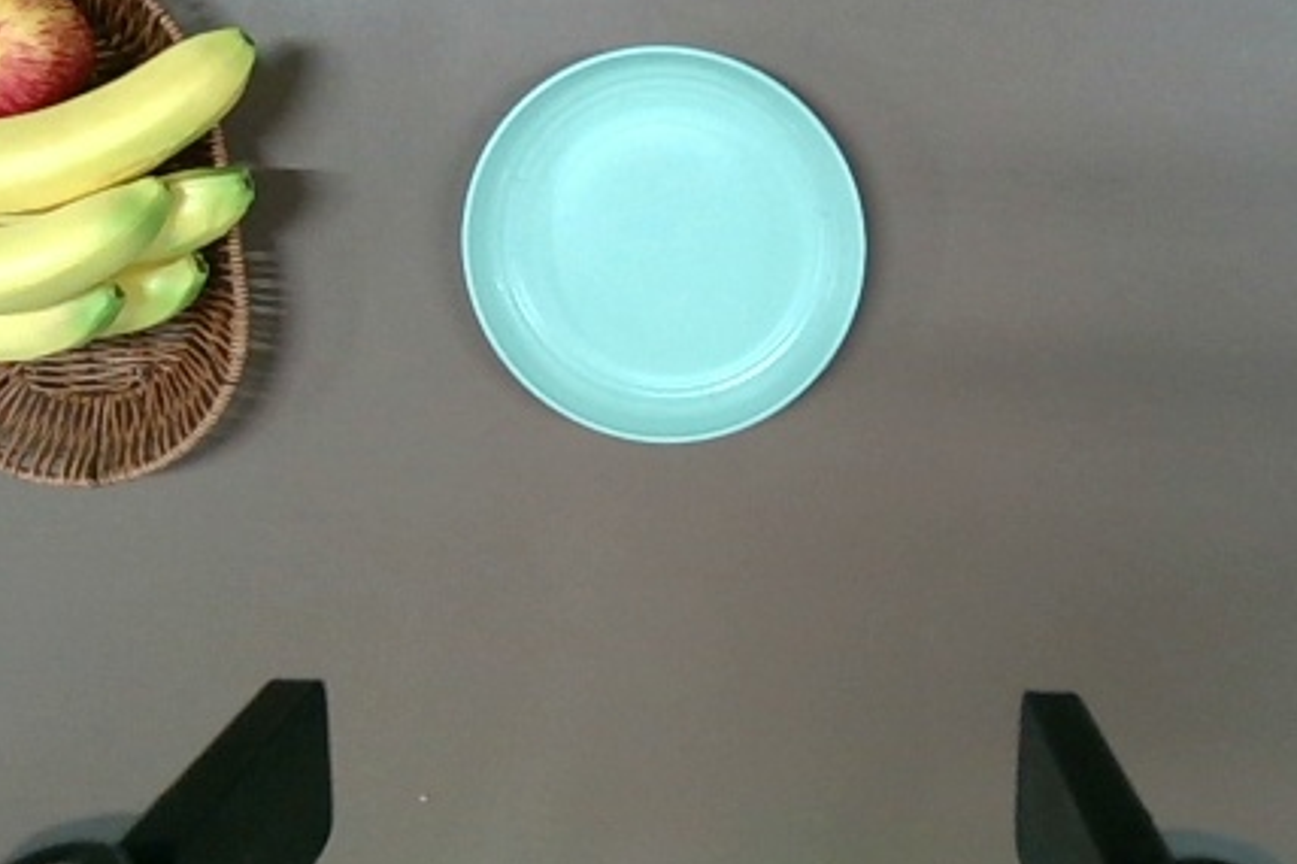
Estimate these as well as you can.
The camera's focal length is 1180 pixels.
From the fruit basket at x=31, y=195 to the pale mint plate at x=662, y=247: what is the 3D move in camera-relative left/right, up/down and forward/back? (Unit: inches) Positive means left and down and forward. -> [-10.7, 0.7, 3.4]
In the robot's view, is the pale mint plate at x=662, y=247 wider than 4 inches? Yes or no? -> yes
